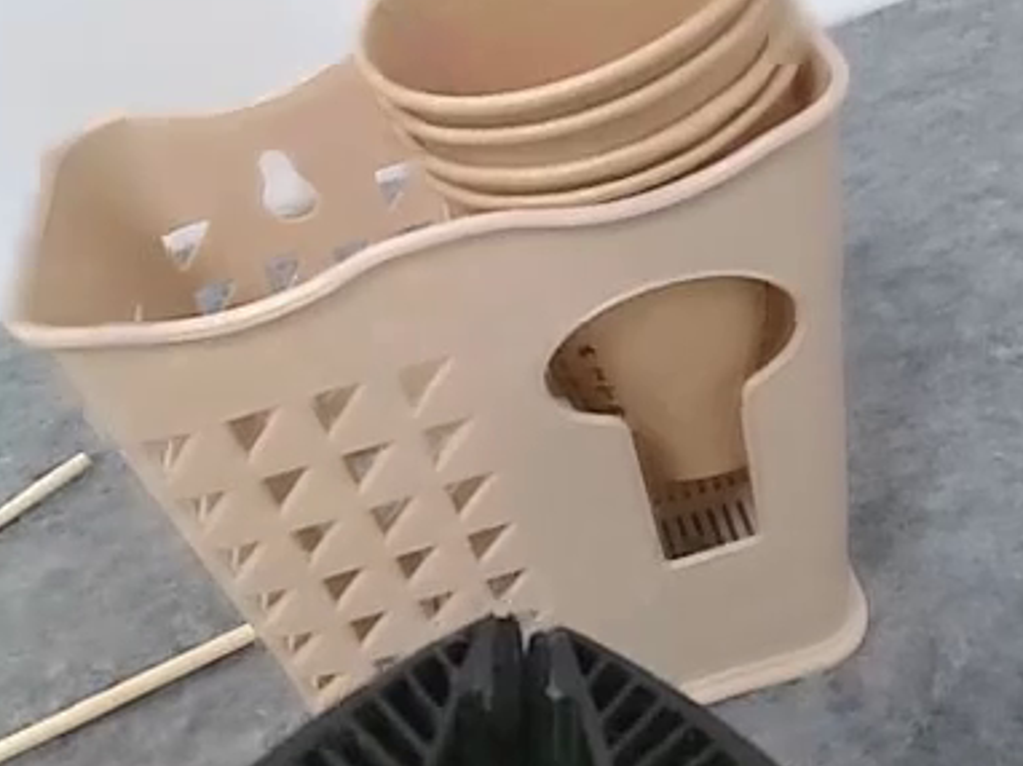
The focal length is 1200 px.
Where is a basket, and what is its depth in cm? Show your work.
Position in the image: (437, 480)
Endpoints: (78, 392), (841, 365)
Size in pixels = √((841 − 78)² + (392 − 365)²) = 763 px
Actual size ≈ 14.2 cm
Distance = focal length × actual size / size in pixels = 1200 × 14.2 / 763 = 22.3 cm
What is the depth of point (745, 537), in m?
0.271
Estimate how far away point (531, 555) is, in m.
0.257
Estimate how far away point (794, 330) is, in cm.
23.3
